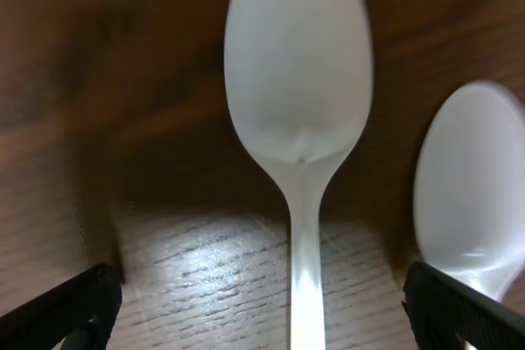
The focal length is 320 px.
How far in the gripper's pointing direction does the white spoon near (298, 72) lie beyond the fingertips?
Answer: 1.5 cm
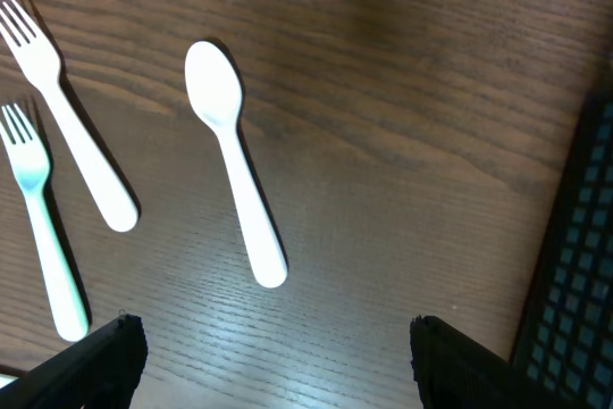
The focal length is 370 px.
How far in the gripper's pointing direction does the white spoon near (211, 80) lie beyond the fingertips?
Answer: 17.0 cm
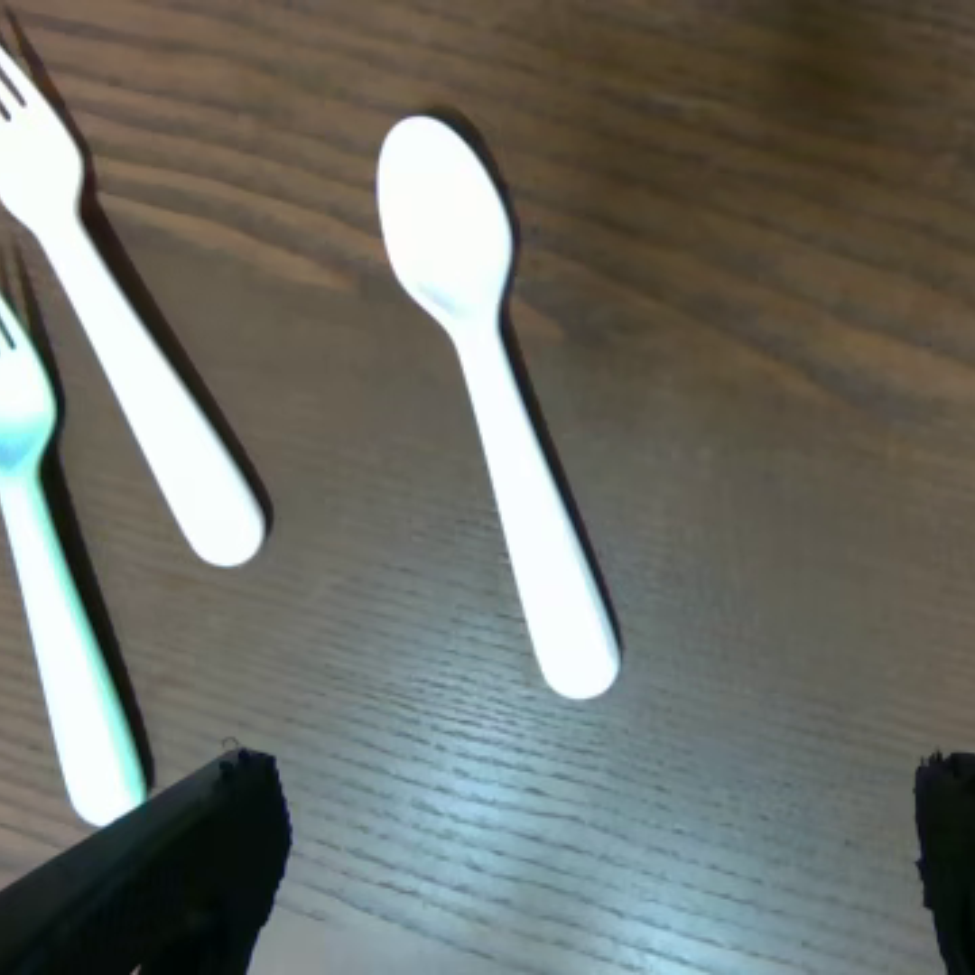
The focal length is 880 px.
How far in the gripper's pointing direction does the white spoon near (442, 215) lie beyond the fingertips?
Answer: 17.0 cm
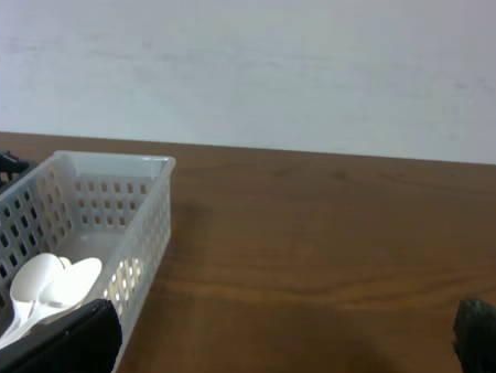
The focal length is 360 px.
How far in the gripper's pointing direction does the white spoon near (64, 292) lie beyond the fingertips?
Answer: 16.1 cm
